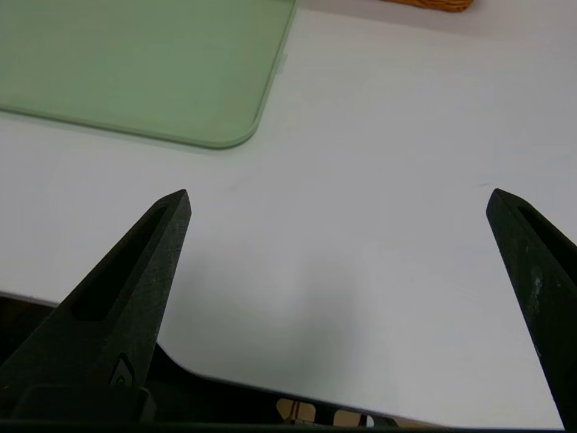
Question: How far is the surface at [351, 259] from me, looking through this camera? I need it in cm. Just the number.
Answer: 28.5

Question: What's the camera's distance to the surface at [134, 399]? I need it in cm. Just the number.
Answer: 5.7

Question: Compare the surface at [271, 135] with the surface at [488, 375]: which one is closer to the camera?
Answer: surface at [488, 375]

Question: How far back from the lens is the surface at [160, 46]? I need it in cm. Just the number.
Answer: 39.1

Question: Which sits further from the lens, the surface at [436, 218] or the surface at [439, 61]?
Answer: surface at [439, 61]

